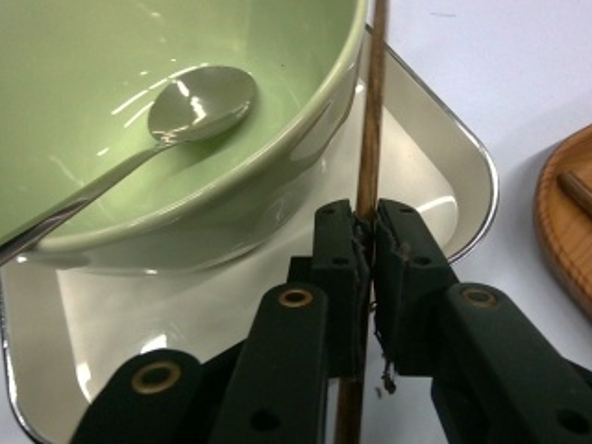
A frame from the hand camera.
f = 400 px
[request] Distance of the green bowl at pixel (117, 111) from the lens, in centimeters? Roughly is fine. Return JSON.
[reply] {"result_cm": 15}
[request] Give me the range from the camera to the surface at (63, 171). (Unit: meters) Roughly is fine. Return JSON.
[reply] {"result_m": 0.14}
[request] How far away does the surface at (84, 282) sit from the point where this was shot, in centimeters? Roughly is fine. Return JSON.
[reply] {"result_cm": 14}
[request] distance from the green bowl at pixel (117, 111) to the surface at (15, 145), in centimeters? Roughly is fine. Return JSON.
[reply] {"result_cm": 4}
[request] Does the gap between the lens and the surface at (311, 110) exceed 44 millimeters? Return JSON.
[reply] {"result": true}
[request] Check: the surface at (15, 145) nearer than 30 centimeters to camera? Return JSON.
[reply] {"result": true}
